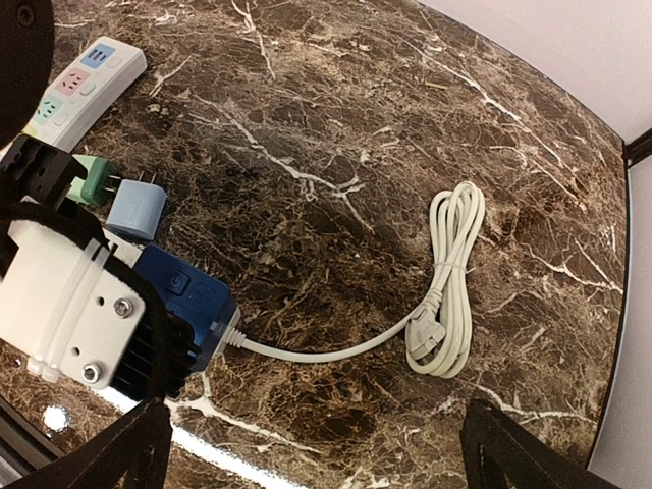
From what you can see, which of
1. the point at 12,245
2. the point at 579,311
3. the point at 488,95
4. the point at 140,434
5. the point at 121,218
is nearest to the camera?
the point at 140,434

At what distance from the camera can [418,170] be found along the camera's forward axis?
337mm

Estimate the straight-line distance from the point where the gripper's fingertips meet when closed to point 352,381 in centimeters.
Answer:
18.9

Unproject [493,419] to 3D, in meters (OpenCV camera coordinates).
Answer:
(0.047, 0.046, 0.076)

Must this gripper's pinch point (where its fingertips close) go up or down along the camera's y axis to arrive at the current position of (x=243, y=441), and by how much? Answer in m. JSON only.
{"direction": "down", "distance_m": 0.104}

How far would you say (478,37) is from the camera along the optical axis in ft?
1.406

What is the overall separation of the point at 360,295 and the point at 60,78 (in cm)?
39.3

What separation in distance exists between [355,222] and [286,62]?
0.203 m

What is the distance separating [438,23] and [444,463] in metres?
0.550

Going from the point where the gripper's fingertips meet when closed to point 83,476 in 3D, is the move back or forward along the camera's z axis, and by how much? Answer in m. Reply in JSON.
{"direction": "back", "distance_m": 0.044}

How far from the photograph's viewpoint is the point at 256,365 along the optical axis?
26.5 centimetres

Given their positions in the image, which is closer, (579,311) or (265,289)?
(265,289)

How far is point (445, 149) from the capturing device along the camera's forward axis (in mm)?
350

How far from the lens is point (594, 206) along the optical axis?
36.8 cm

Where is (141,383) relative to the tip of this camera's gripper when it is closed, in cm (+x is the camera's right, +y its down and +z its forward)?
(-6.1, -0.4, 1.1)

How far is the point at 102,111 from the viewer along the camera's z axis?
0.305 m

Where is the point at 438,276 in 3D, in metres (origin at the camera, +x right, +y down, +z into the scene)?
(0.103, 0.026, 0.282)

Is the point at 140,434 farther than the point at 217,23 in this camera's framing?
No

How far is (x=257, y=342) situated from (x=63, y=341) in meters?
0.187

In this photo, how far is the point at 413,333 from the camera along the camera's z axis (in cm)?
25.8

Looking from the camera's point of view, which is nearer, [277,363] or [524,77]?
[277,363]

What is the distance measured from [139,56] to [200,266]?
24.3 cm

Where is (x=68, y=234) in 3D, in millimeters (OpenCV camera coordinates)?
(-85, -4, 99)

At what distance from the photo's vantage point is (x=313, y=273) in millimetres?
293

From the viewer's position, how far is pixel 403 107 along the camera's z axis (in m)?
0.359

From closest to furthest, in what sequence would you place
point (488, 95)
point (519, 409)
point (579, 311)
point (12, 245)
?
point (12, 245) → point (519, 409) → point (579, 311) → point (488, 95)

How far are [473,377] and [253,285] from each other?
0.215 metres
